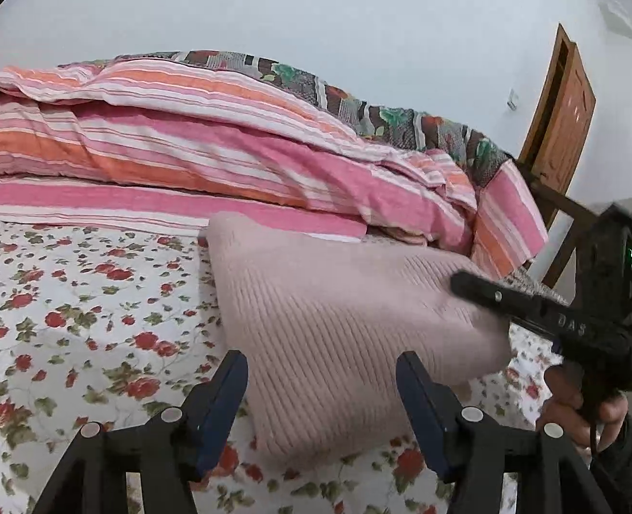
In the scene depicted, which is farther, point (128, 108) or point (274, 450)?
point (128, 108)

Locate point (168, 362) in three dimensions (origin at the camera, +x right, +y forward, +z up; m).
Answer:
(-0.099, 0.171, -0.068)

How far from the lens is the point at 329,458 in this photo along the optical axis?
0.455 ft

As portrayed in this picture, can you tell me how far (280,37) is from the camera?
0.598 m

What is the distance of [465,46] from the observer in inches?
32.43

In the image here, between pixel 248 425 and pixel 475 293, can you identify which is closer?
pixel 248 425

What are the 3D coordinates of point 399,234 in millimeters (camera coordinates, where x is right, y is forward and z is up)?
(178, 616, 50)

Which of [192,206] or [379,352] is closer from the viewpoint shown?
[379,352]

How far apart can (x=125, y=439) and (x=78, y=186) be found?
0.428m

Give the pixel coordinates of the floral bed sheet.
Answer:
(61, 331)

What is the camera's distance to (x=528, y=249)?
0.538 m

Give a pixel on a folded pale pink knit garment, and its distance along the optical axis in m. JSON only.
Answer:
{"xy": [342, 331], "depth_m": 0.163}

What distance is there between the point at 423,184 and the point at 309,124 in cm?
27.2

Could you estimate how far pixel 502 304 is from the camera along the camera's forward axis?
0.550 feet

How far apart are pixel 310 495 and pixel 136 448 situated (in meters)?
0.103

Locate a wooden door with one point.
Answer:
[563, 109]

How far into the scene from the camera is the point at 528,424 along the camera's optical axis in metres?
0.203

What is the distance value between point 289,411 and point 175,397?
7.5 centimetres

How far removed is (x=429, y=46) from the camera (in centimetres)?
77.1

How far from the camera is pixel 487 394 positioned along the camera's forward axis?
0.743 ft
